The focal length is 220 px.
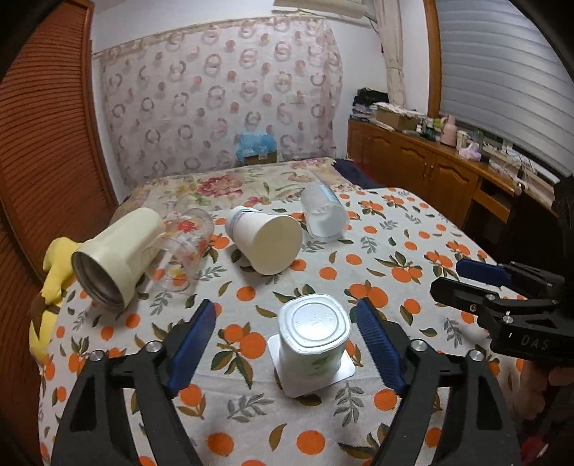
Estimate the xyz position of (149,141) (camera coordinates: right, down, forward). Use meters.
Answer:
(-1.301, -0.975, 1.628)

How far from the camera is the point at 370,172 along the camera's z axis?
194.2 centimetres

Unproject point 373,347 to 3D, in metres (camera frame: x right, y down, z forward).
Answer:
(0.040, 0.048, 0.088)

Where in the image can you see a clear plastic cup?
(323, 213)

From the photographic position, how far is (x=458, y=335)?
0.17 meters

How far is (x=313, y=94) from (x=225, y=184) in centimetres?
138.9

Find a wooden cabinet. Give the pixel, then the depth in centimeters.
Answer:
(431, 172), 121.4 centimeters

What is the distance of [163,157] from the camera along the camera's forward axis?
69.80 inches

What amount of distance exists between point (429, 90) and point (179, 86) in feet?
7.25

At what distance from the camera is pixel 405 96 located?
5.150 feet

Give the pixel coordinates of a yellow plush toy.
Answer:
[54,265]

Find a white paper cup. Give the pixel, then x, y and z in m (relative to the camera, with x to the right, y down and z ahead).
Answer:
[266,240], at (-0.022, -0.003, 0.229)

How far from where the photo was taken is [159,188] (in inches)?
45.21

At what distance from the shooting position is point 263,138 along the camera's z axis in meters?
1.91

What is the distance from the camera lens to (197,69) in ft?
4.53

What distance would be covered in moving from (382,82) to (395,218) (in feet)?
7.90

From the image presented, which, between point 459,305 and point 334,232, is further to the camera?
point 334,232

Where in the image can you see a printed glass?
(183,244)

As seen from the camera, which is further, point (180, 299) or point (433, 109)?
point (433, 109)

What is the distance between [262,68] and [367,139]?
1.21m

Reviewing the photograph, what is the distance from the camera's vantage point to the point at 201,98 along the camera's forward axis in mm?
1565

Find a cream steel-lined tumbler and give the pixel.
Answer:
[115,251]

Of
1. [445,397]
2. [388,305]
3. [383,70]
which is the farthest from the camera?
[383,70]
